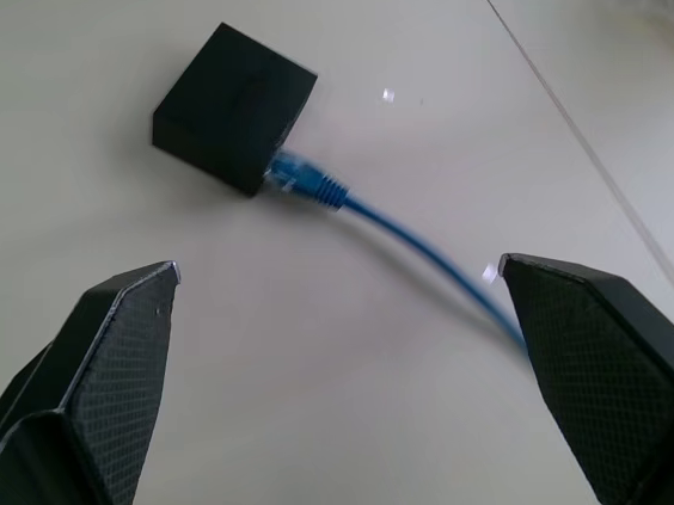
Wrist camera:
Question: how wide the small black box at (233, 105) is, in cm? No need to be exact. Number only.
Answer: 5

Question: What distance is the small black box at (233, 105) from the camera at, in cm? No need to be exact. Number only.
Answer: 19

